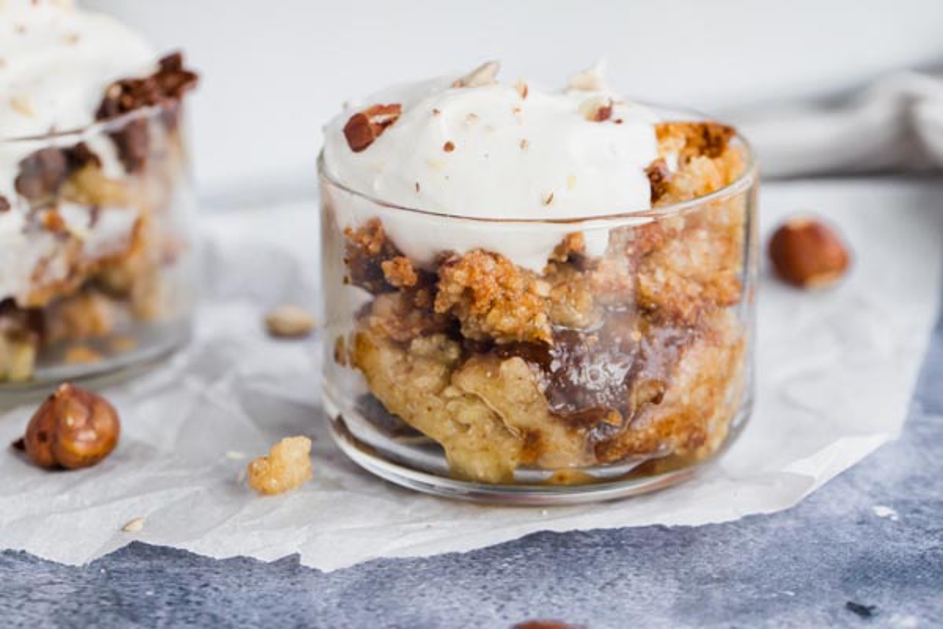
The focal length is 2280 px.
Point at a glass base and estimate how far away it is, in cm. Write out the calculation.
Location: (528, 483)
Opposite edges: (343, 452), (723, 452)
Span in the image = 723 - 343 = 380 px
Actual span ≈ 6.7 cm
Distance = focal length × actual span / span in the image = 2280 × 6.7 / 380 = 40.2 cm
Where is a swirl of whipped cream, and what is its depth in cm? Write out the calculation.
Location: (497, 159)
Opposite edges: (324, 165), (654, 156)
Span in the image = √((654 - 324)² + (165 - 156)²) = 330 px
Actual span ≈ 5.6 cm
Distance = focal length × actual span / span in the image = 2280 × 5.6 / 330 = 38.7 cm
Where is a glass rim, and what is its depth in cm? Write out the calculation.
Location: (585, 219)
Opposite edges: (321, 178), (755, 181)
Span in the image = √((755 - 321)² + (181 - 178)²) = 434 px
Actual span ≈ 7.6 cm
Distance = focal length × actual span / span in the image = 2280 × 7.6 / 434 = 39.9 cm
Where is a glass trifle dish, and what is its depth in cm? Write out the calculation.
Location: (535, 286)
Opposite edges: (324, 217), (748, 359)
Span in the image = √((748 - 324)² + (359 - 217)²) = 447 px
Actual span ≈ 7.6 cm
Distance = focal length × actual span / span in the image = 2280 × 7.6 / 447 = 38.8 cm
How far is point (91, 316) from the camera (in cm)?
45.5
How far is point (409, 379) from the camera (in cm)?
38.9
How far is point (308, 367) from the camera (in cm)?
47.3
